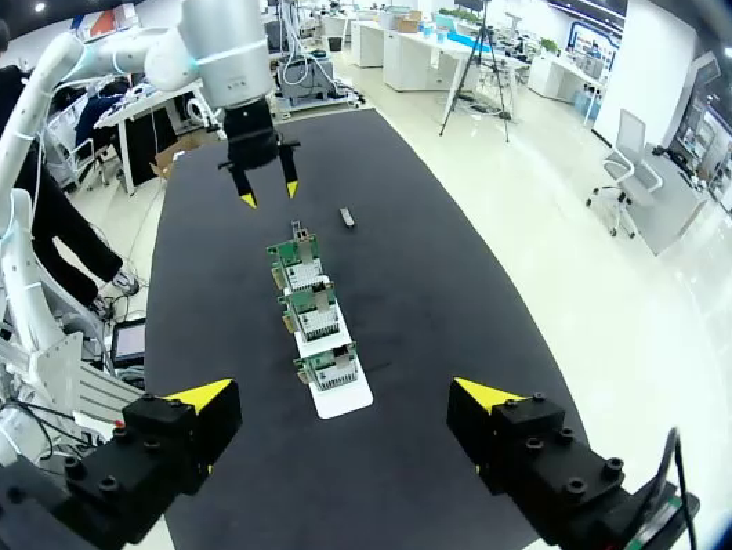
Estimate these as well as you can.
which farther the cards at pixel (312, 328) vs the point at (347, 266): The point at (347, 266)
the point at (468, 165)/the point at (368, 217) farther from lens: The point at (468, 165)
the point at (586, 333) depth from viewpoint: 123 cm
